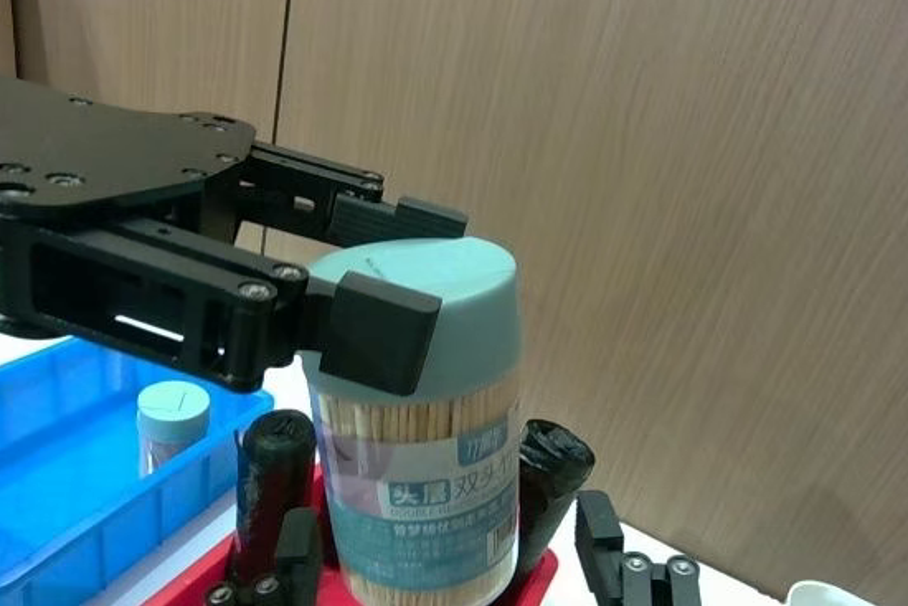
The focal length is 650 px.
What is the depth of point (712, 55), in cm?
44.5
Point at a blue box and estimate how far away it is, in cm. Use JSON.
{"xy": [30, 504], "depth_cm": 45.9}
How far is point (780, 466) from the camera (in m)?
0.508
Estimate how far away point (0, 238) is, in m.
0.104
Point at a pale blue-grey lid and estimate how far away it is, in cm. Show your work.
Pixel: (174, 407)
Endpoints: (137, 411), (208, 411)
Apparent size = 208 - 137 = 71 px
Physical size ~ 4.7 cm
Depth = focal length * physical size / apparent size = 650 * 4.7 / 71 = 43.0 cm
